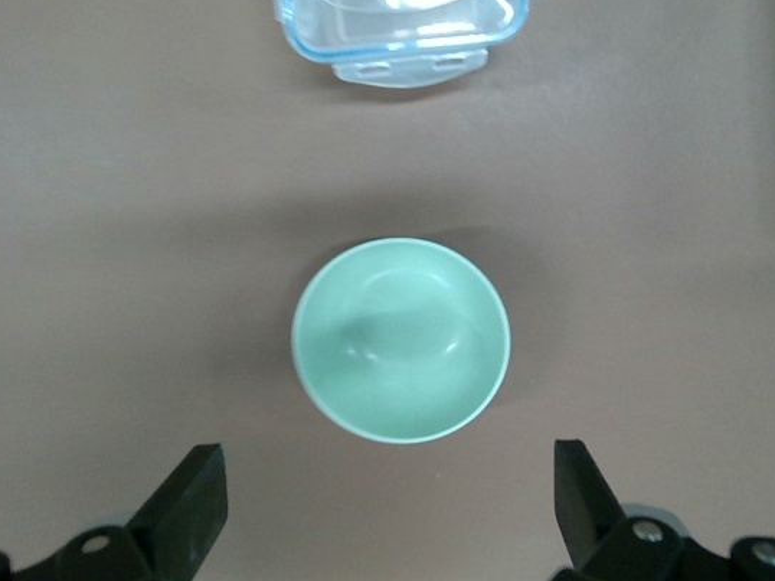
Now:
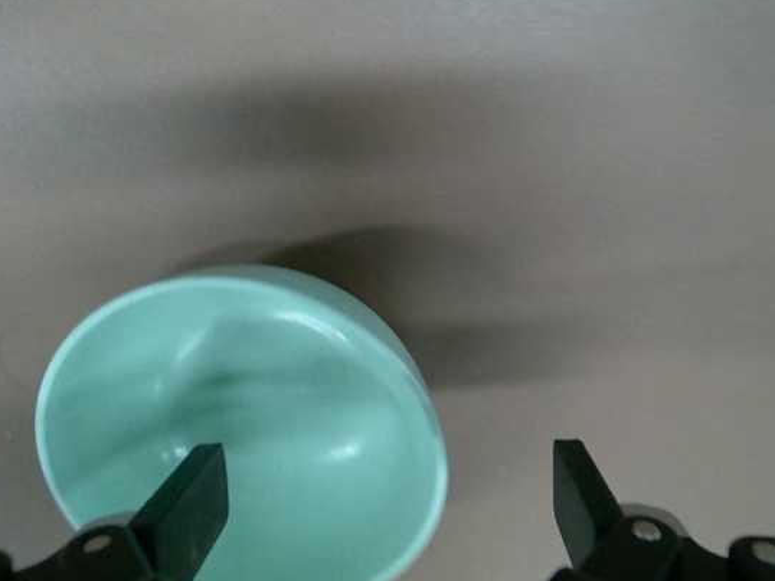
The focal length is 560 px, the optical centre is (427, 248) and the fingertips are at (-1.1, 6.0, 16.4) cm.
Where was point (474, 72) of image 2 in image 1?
[518, 146]
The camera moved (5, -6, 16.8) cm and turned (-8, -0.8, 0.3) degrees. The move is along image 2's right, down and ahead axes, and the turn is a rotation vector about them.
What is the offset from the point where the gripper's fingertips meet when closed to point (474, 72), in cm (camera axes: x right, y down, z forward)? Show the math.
In image 1: (518, 146)
Lens distortion: small
With the camera's turn undone = (518, 146) rotated by (8, 0.8, -0.3) degrees = (529, 62)
Parallax in x = 529 - 474 = 55 px
Pixels from centre = 529 - 427 = 102 px
Depth = (focal length * move right - pixels from centre * move ahead) / parallax = (560 * 5 - 102 * 16.8) / 55 = (2800 - 1713.6) / 55 = 1086.4 / 55 = 19.8 cm
Right of the camera = (x - centre x) * depth / focal length = (474 - 427) * 19.8 / 560 = 1.7 cm
Down from the camera = (y - centre y) * depth / focal length = (72 - 248) * 19.8 / 560 = -6.2 cm
Offset = (right, down, depth) - fingertips = (1.7, -6.2, 19.8) - (-1.1, 6.0, 16.4) = (2.8, -12.2, 3.4) cm
If I closed now, would that point be between the fingertips? no
